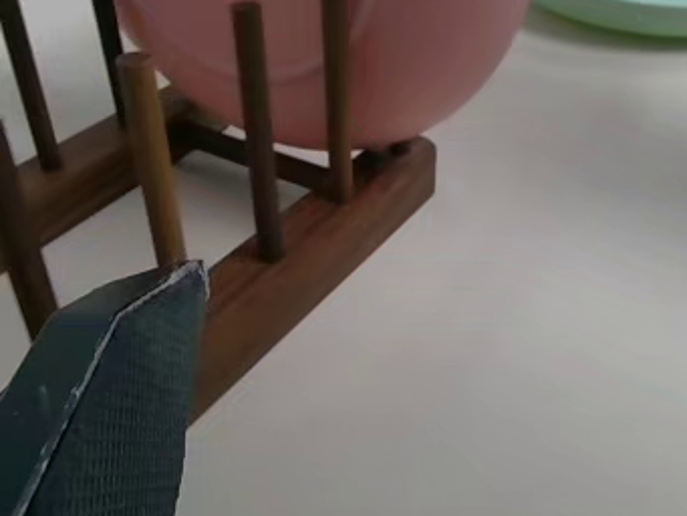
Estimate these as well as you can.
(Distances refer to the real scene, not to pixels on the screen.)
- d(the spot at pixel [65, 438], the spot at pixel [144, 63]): 130 mm
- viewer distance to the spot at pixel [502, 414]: 213 mm
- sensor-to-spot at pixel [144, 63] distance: 179 mm
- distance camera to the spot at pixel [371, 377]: 227 mm
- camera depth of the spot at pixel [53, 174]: 292 mm
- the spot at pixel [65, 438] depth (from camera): 65 mm
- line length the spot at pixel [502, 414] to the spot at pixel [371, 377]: 38 mm
